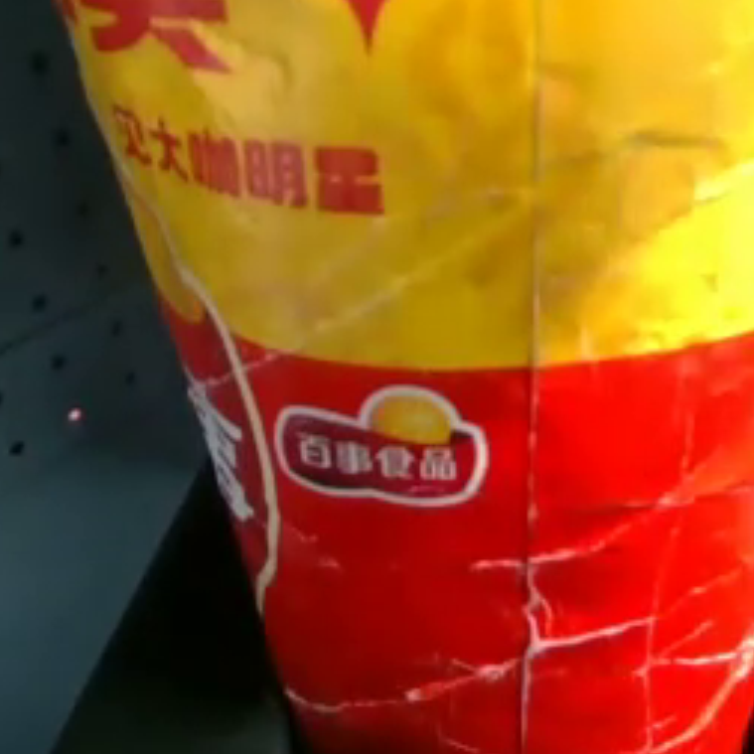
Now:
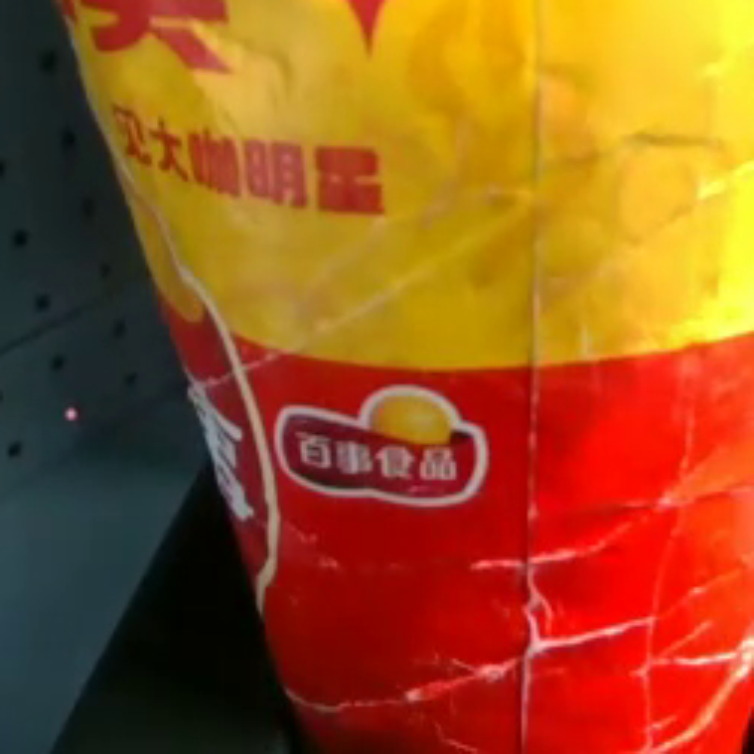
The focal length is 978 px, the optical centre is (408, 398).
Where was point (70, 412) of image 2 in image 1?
[73, 414]
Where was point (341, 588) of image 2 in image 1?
on the gripper
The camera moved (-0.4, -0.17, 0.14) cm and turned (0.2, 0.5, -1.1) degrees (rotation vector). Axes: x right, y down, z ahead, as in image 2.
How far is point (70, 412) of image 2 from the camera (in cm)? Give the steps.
In image 1: (73, 414)
Lens distortion: small
Corrected for the turn = (73, 414) rotated by (-0.2, -0.5, 1.1) degrees = (63, 411)
Shift in x = 63 − 70 = -7 px, too small to triangulate
Estimated depth ≈ 34.9 cm
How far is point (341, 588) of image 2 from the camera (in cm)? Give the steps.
In image 1: it moves with the camera, so can't triangulate
Estimated depth ≈ 6.3 cm
